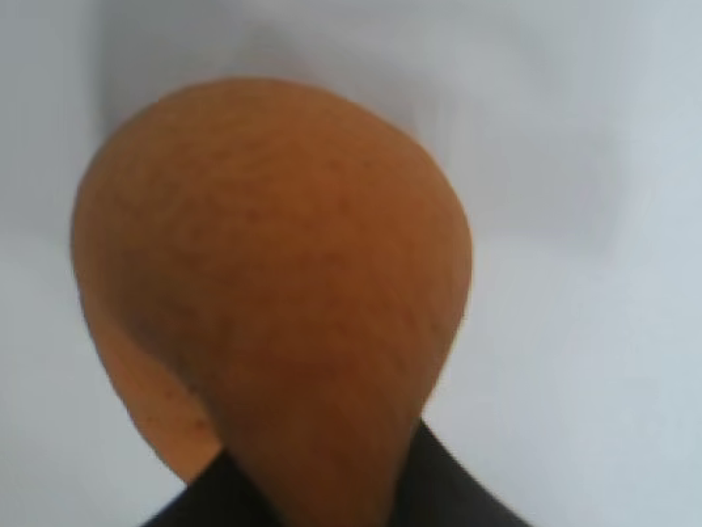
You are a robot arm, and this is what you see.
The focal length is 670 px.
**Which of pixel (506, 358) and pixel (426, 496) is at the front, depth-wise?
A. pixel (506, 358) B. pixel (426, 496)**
B.

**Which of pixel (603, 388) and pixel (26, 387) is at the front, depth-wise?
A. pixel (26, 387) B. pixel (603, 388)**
B.

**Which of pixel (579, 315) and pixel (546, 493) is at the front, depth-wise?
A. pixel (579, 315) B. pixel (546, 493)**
A.

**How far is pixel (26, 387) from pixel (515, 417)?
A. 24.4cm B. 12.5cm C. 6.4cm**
B.

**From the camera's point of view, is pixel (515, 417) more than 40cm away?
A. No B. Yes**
A.

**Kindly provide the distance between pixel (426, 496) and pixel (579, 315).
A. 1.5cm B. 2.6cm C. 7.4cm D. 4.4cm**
C.

